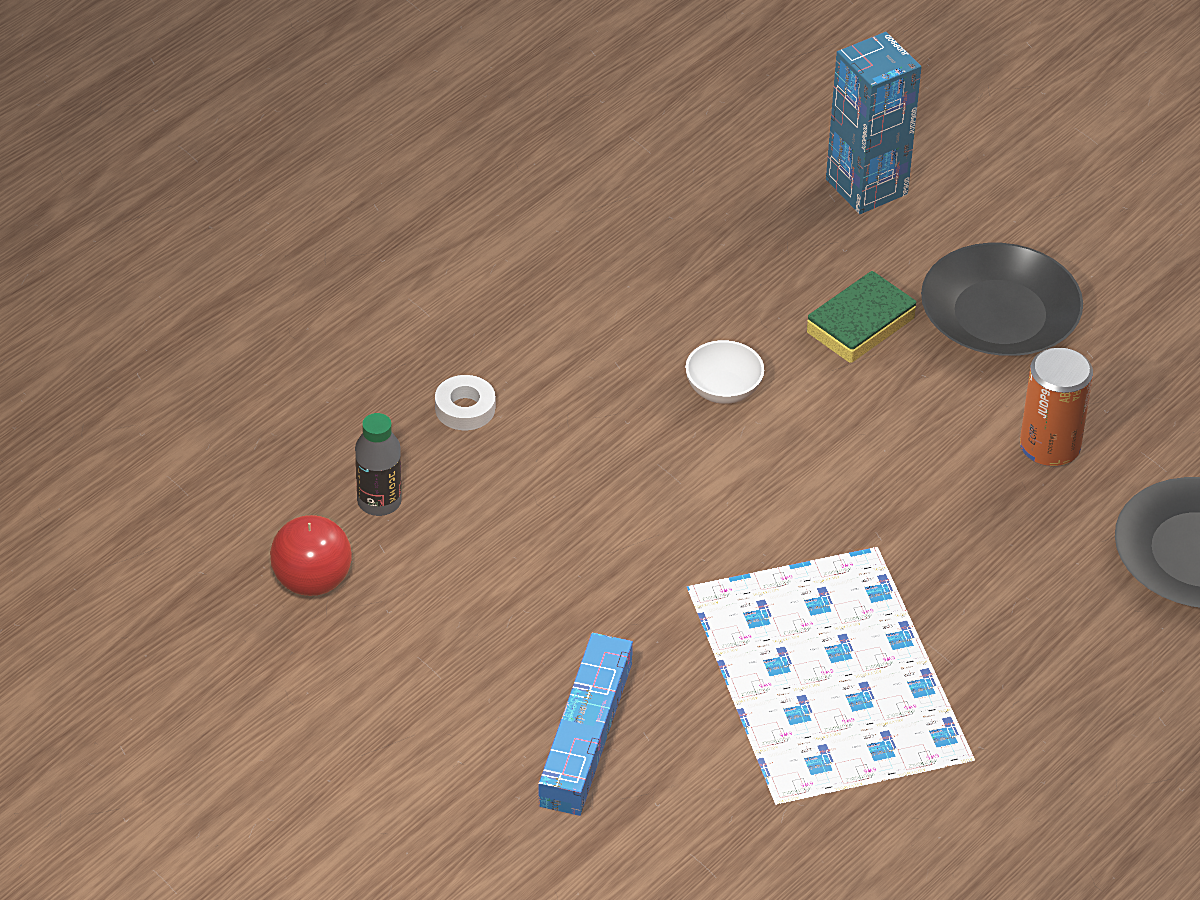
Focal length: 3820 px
| range the box at x=585, y=724 to the bottle at x=378, y=467 | 0.38 meters. |
| Euclidean pixel x=753, y=678–the sponge at x=861, y=316 | 0.52 meters. |
| the bottle at x=378, y=467 depth from viewpoint | 3.97 meters. |
| pixel x=763, y=610 camera range | 3.95 meters. |
